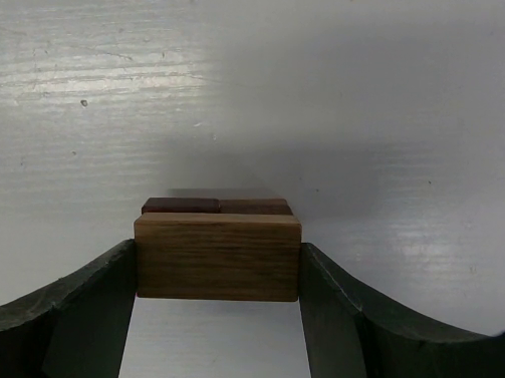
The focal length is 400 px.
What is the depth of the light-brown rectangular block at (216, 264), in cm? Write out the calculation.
Physical size ≈ 3.1 cm
Endpoints: (216, 298), (218, 215)
Size in the image = √((218 − 216)² + (298 − 215)²) = 83 px
Distance = focal length × physical size ÷ size in the image = 400 × 3.1 ÷ 83 = 14.9 cm
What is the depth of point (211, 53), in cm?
16.5
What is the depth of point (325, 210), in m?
0.18
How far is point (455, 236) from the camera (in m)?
0.19
